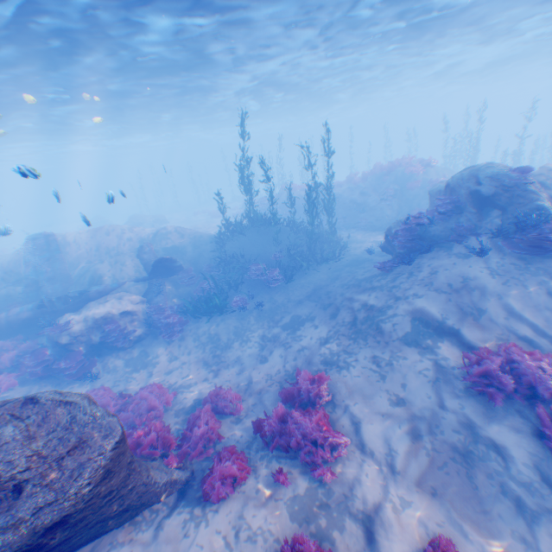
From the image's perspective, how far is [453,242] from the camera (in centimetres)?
1028

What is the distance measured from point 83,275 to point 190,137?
5256 cm

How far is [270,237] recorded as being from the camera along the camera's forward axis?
17.5m

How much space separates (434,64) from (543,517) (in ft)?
125

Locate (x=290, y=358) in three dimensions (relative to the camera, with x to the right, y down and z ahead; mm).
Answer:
(549, 3138, 10415)

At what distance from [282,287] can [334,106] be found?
4537cm

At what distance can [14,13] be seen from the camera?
35.0 ft

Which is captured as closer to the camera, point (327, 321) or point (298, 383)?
point (298, 383)

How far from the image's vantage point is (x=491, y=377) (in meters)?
6.40

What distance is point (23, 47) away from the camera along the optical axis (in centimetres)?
1318

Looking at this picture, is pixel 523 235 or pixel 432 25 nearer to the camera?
pixel 523 235

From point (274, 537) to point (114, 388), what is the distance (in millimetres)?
9768

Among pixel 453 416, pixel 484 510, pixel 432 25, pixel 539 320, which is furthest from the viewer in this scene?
pixel 432 25

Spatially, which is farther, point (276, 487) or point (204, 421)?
point (204, 421)

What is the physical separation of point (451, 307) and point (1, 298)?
24259 millimetres

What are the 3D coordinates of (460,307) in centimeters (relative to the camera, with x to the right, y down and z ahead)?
(550, 97, 828)

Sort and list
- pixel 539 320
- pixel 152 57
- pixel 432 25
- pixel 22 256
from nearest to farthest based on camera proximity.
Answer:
1. pixel 539 320
2. pixel 152 57
3. pixel 432 25
4. pixel 22 256

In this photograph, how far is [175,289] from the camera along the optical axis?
16.5 meters

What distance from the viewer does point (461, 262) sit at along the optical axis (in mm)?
9311

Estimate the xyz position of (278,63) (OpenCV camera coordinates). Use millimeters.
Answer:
(189, -16252, 21216)

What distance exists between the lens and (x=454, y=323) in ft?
26.7

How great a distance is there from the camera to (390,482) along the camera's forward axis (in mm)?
5712

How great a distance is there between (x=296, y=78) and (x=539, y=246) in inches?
1022
